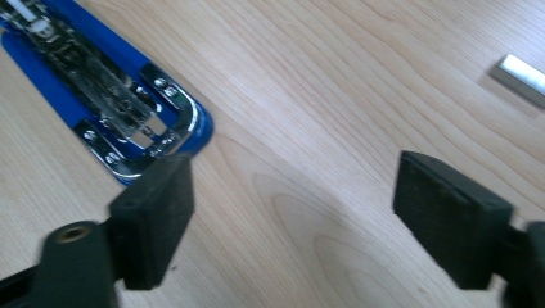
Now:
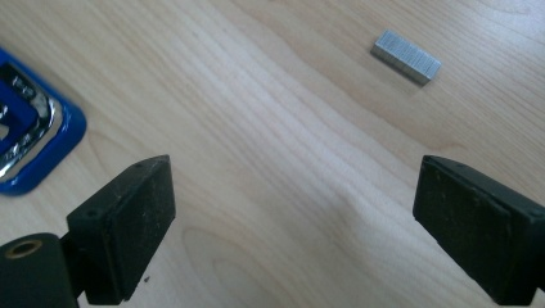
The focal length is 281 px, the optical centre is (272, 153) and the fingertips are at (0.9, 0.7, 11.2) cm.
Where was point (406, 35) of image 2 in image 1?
[524, 60]
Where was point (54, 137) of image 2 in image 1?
[189, 138]
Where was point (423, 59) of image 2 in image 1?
[543, 84]
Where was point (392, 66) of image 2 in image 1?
[513, 89]
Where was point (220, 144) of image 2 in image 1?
[348, 154]
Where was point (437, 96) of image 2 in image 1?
out of view
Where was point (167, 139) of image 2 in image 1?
[295, 145]
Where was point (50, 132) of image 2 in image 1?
[190, 133]
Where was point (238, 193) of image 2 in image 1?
[369, 204]
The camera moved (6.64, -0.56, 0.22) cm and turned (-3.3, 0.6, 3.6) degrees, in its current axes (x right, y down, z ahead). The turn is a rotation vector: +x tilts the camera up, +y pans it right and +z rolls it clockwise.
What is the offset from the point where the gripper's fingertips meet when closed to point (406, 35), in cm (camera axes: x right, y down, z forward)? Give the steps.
In image 1: (524, 60)
Lens distortion: small
Corrected for the turn = (524, 60) rotated by (3.3, -0.6, -3.6) degrees = (517, 27)
Shift in x = 517 − 406 = 111 px
Pixels from centre = 517 − 272 = 245 px
Depth = (focal length × move right − pixels from centre × move ahead) / shift = (281 × 6.64 − 245 × 0.22) / 111 = (1865.84 − 53.9) / 111 = 1811.94 / 111 = 16.3 cm
Right of the camera ≈ 8.0 cm
Down from the camera ≈ -7.0 cm
Offset = (right, down, depth) − fingertips = (8.0, -7.0, 16.3) − (0.9, 0.7, 11.2) = (7.1, -7.7, 5.1) cm
Would closing now pinch that exact spot? no
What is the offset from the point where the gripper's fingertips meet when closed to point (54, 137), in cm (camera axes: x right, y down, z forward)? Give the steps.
In image 1: (189, 138)
Lens distortion: small
Corrected for the turn = (189, 138) rotated by (3.3, -0.6, -3.6) degrees = (184, 127)
Shift in x = 184 − 54 = 130 px
Pixels from centre = 184 − 272 = -88 px
Depth = (focal length × move right − pixels from centre × move ahead) / shift = (281 × 6.64 − (-88) × 0.22) / 130 = (1865.84 − (-19.36)) / 130 = 1885.2 / 130 = 14.5 cm
Right of the camera ≈ -11.4 cm
Down from the camera ≈ -0.8 cm
Offset = (right, down, depth) − fingertips = (-11.4, -0.8, 14.5) − (0.9, 0.7, 11.2) = (-12.3, -1.5, 3.3) cm
Would closing now pinch that exact spot? no
